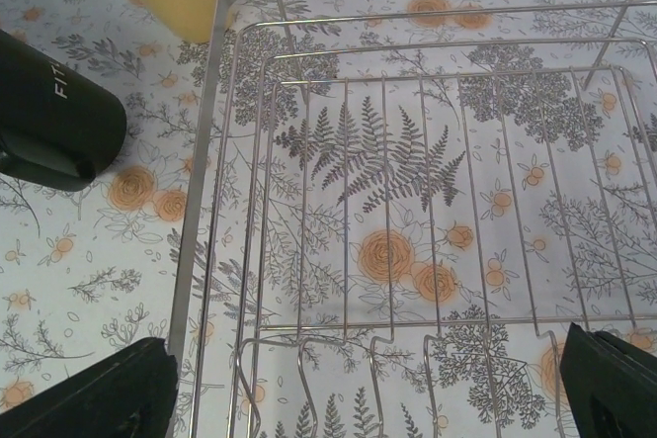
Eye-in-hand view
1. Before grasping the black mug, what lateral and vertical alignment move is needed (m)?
left: 0.223 metres and up: 0.006 metres
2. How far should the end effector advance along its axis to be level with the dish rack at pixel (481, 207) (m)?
0.224 metres
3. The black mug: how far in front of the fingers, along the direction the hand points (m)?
0.193 metres
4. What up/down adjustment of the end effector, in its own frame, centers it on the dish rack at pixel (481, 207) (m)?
down: 0.066 metres
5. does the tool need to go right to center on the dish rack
yes
